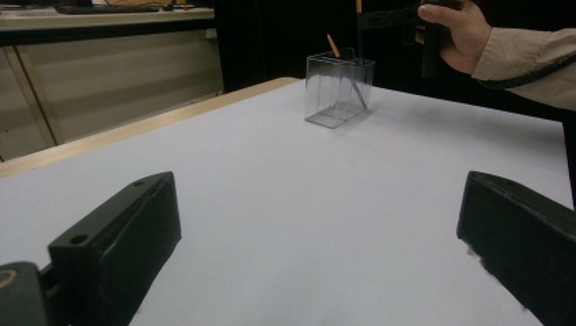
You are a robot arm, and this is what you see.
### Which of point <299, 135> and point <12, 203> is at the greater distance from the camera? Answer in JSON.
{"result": "point <299, 135>"}

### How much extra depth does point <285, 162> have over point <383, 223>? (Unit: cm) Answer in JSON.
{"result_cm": 9.5}

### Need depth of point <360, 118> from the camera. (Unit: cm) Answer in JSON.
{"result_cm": 50.3}

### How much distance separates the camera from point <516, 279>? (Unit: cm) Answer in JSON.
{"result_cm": 7.5}

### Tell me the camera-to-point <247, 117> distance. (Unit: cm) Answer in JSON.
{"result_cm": 49.7}

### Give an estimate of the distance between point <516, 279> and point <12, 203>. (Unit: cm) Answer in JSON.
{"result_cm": 39.4}

